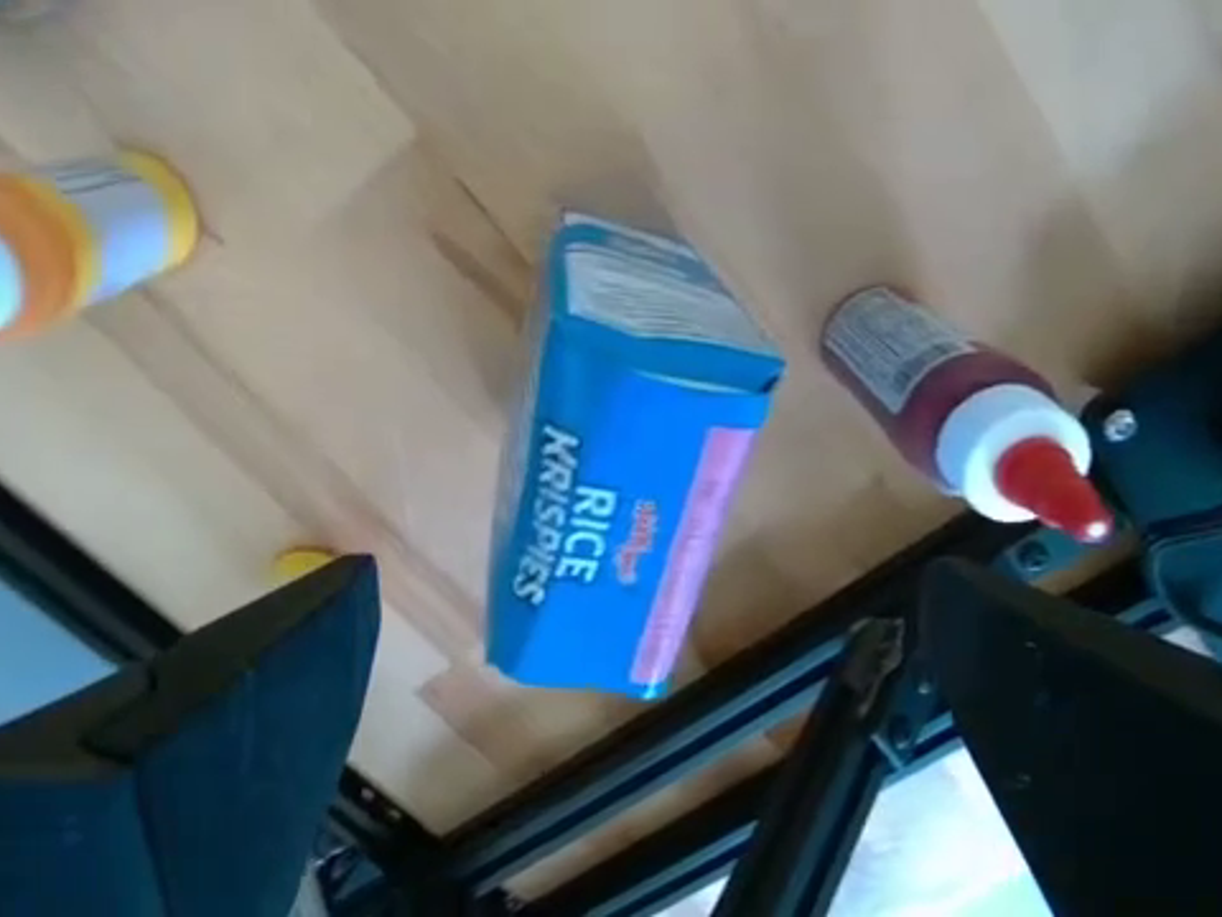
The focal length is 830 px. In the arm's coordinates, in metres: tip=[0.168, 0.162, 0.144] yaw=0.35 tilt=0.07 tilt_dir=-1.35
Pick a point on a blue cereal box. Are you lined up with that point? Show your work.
Blue cereal box: at (655, 365)
Spot straight below the gripper: (647, 486)
Offset right in the picture ~ 0.001 m
Offset up in the picture ~ 0.019 m
Picture right, in the arm's axes = (cos(yaw), sin(yaw)) = (cos(0.35), sin(0.35)) = (0.939, 0.343)
Picture up, in the arm's axes = (-sin(yaw), cos(yaw)) = (-0.343, 0.939)
Move = offset right * picture right + offset up * picture up = 0.001 * (0.939, 0.343) + 0.019 * (-0.343, 0.939) = (-0.006, 0.018) m
Goal = tip + move = (0.168, 0.162) + (-0.006, 0.018) = (0.162, 0.180) m
Distance to move = sqrt((-0.006)**2 + 0.018**2) = 0.019 m
Lined up (within 0.02 m)? 0.019 < 0.02, so yes
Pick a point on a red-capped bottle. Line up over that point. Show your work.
Red-capped bottle: at (968, 411)
Spot straight below the gripper: (647, 486)
Offset right in the picture ~ 0.074 m
Offset up in the picture ~ -0.005 m (measured parallel to the ground, though from here the point appears above the landing spot)
Picture right, in the arm's axes = (cos(yaw), sin(yaw)) = (cos(0.35), sin(0.35)) = (0.939, 0.343)
Picture up, in the arm's axes = (-sin(yaw), cos(yaw)) = (-0.343, 0.939)
Move = offset right * picture right + offset up * picture up = 0.074 * (0.939, 0.343) + (-0.005) * (-0.343, 0.939) = (0.071, 0.021) m
Goal = tip + move = (0.168, 0.162) + (0.071, 0.021) = (0.239, 0.183) m
Distance to move = sqrt(0.071**2 + 0.021**2) = 0.074 m
Lined up already (within 0.02 m)? 0.074 >= 0.02, so no
